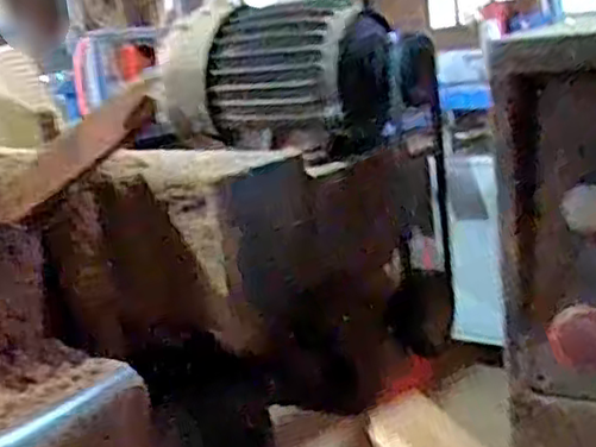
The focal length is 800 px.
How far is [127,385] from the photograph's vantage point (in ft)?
1.833

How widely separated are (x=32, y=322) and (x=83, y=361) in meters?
0.060

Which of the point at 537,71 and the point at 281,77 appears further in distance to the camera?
the point at 281,77

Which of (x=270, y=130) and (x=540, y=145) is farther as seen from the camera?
(x=270, y=130)

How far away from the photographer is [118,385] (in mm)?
556

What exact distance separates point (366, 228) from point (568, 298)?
0.370 meters

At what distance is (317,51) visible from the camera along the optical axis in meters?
0.825

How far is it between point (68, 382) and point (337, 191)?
0.361 meters

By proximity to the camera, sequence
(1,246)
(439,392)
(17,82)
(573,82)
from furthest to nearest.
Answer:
(17,82) → (439,392) → (1,246) → (573,82)

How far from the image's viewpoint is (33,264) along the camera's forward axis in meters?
0.609

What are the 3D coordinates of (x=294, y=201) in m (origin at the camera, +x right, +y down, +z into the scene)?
(-0.004, -0.022, 0.812)

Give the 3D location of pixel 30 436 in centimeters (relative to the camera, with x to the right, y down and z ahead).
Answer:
(-17.0, 13.5, 50.6)

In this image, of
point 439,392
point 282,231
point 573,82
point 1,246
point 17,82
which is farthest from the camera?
point 17,82

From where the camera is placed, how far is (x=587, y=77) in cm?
46.2

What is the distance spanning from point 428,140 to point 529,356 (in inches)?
15.36

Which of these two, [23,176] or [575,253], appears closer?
[575,253]

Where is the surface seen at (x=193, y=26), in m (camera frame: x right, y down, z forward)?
(-0.120, -0.225, 0.914)

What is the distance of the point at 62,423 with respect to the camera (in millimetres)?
520

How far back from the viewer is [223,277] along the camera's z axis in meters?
0.685

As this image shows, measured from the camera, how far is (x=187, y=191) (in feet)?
2.239

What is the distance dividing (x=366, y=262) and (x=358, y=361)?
0.395 ft

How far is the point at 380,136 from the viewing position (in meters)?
0.814

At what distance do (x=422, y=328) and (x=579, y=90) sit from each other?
486mm
